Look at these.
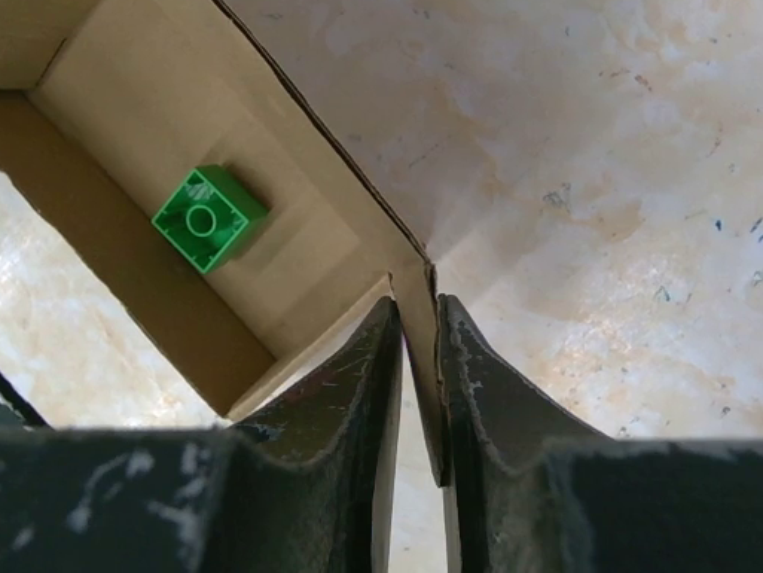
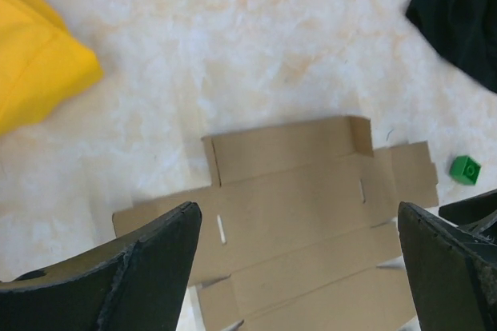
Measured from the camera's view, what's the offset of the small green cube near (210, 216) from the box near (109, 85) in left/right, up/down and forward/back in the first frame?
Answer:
4.8 cm right, 5.8 cm down and 0.8 cm back
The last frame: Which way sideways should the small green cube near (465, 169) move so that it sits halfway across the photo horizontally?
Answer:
left
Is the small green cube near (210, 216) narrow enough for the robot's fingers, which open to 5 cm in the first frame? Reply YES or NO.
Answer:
YES
